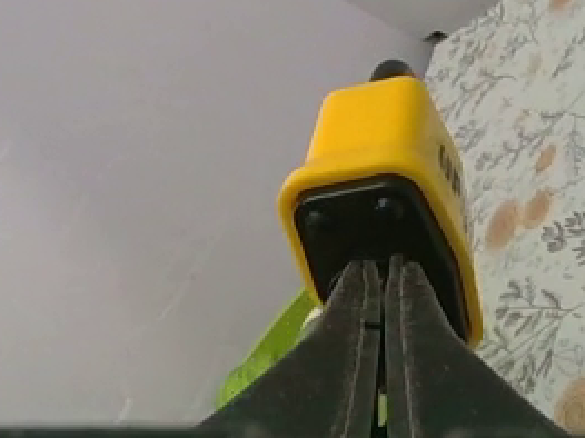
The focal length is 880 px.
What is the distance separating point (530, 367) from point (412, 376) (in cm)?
41.6

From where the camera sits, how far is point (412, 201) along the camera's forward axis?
147 mm

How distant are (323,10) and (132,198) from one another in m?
0.281

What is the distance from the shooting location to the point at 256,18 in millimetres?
877

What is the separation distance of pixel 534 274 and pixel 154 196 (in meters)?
0.404

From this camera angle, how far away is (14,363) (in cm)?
75.8

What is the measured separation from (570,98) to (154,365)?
433 millimetres

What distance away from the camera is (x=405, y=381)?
0.305 feet

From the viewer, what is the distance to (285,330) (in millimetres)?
680

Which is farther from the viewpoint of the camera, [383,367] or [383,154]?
[383,154]

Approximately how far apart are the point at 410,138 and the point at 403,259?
0.022 meters

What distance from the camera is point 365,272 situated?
13.9 cm

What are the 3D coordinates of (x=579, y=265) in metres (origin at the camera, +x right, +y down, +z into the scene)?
(0.162, 0.027, 0.482)

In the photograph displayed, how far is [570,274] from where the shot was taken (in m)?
0.486

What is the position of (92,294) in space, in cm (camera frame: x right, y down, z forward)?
(-17.1, 6.5, 78.7)

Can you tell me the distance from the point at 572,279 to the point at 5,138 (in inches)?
20.24

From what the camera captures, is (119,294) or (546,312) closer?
(546,312)

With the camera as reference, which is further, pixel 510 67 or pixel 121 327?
pixel 121 327

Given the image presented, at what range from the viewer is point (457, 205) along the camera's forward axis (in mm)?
162

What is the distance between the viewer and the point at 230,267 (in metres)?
0.829

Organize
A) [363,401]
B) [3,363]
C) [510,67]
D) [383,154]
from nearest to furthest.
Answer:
1. [363,401]
2. [383,154]
3. [510,67]
4. [3,363]

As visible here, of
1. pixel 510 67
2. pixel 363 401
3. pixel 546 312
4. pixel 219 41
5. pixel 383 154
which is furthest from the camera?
pixel 219 41

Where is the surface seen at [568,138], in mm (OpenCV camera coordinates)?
(179, -52, 550)
